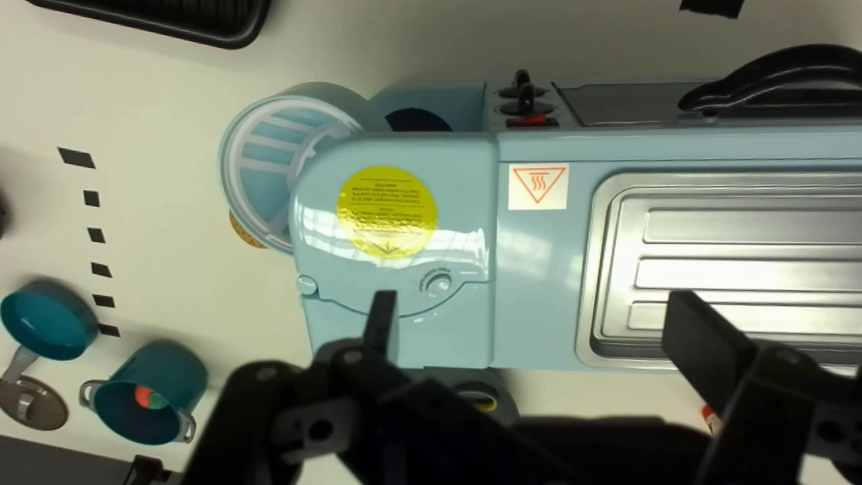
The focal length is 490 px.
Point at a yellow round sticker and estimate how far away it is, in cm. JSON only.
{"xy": [387, 209], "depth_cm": 31.3}
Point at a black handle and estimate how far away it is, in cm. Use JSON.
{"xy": [806, 62], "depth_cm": 27.5}
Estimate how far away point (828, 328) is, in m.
0.33
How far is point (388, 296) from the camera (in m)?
0.15
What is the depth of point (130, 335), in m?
0.67
